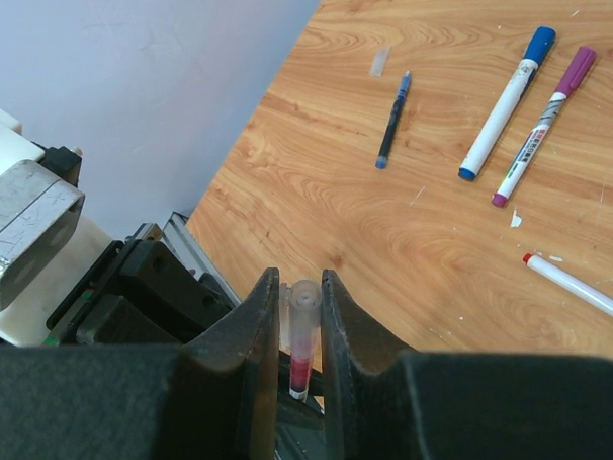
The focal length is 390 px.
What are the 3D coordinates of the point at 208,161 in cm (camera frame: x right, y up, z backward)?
(-17.9, 12.5, -71.8)

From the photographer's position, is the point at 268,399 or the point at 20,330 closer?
the point at 268,399

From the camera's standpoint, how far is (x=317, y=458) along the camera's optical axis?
344 millimetres

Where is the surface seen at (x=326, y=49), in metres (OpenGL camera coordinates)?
(0.029, 0.268, -0.580)

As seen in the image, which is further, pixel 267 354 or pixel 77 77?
pixel 77 77

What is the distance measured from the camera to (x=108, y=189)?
650 millimetres

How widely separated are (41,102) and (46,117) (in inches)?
0.79

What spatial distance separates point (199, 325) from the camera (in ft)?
0.622

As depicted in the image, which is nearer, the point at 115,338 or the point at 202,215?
the point at 115,338

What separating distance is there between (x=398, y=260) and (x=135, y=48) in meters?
0.510

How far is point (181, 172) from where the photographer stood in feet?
2.304

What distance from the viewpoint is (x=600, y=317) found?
245mm

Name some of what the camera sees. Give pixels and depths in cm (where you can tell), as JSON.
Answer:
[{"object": "clear cap", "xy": [304, 299]}, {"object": "blue pen", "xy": [505, 101], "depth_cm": 33.1}]

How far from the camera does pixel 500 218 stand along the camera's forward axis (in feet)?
1.024

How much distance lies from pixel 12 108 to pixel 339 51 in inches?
18.31

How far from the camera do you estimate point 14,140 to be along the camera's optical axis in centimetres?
14.2

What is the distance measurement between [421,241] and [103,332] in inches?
10.68

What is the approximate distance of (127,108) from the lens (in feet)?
2.018
